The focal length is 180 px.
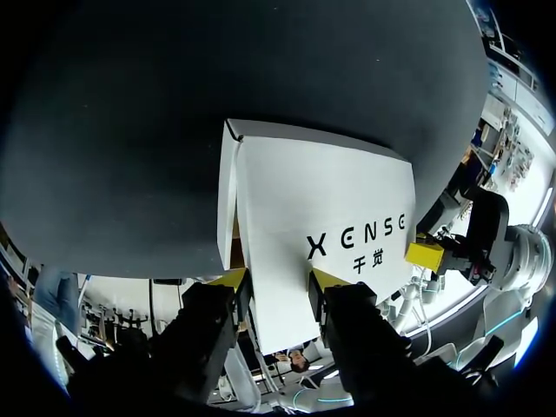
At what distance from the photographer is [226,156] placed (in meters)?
0.115

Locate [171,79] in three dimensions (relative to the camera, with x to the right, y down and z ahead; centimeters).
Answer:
(-7.0, -8.0, 8.2)

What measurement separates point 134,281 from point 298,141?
8.128ft

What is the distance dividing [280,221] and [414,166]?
285 mm

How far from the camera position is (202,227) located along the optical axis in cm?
18.0

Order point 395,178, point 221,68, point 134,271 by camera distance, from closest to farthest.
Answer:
1. point 221,68
2. point 395,178
3. point 134,271

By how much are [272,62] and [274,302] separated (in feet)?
0.543

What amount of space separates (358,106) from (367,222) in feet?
0.357

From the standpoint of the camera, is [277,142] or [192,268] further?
[192,268]

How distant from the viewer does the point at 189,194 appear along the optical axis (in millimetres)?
149

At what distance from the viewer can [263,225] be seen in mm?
106

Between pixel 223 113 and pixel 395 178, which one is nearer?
pixel 223 113

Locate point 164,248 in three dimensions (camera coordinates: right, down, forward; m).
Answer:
(-0.134, 0.051, 0.180)

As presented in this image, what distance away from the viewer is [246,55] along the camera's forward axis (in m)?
0.090

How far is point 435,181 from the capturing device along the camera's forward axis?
342 mm

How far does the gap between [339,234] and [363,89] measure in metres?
0.134

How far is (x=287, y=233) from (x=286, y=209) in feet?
0.049

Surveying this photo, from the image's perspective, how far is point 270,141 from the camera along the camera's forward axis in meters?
0.103

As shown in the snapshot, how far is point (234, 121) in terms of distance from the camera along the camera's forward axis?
11.4 cm

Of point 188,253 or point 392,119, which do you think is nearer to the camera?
point 392,119

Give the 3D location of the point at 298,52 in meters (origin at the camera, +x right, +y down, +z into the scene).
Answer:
(0.013, -0.108, 0.097)

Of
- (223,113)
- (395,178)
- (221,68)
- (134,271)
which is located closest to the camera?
(221,68)

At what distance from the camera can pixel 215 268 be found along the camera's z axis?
0.242m
